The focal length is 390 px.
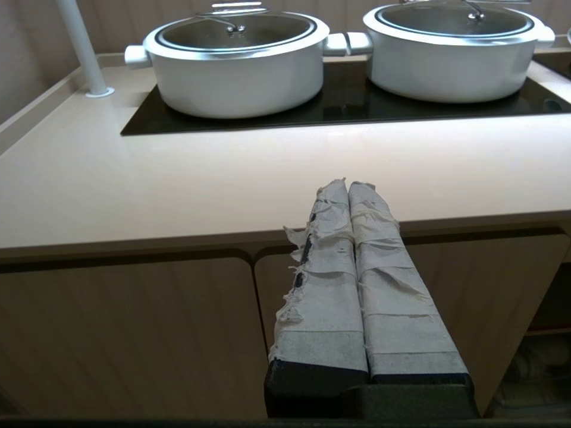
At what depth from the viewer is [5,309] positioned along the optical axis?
0.484 meters

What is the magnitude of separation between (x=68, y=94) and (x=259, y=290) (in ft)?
2.006

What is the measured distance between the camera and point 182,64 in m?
0.606

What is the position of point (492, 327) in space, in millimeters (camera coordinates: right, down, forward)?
(309, 169, 548)

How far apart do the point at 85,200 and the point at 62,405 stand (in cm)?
36.1

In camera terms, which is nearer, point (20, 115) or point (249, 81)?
point (249, 81)

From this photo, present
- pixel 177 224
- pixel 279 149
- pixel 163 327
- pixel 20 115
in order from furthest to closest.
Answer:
pixel 20 115 → pixel 279 149 → pixel 163 327 → pixel 177 224

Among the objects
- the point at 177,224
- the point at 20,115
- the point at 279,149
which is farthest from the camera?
the point at 20,115

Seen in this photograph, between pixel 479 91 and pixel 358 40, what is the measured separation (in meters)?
0.234

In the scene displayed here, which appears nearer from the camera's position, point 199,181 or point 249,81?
point 199,181

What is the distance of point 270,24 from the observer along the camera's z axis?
79.5 cm

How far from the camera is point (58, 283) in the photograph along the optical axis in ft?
1.500

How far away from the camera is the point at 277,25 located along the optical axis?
0.791m

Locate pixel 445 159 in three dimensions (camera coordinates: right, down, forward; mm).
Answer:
(225, -76, 524)

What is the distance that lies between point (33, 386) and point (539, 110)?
0.924 m

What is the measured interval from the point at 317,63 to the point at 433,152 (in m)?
0.258

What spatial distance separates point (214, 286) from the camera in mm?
467

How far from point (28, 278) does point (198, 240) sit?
0.660 feet

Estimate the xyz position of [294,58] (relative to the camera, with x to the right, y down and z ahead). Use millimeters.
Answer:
(16, -243, 605)

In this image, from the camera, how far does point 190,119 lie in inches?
26.50

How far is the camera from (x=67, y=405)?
629mm

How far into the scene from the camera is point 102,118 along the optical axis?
700 mm

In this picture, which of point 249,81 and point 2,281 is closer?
point 2,281
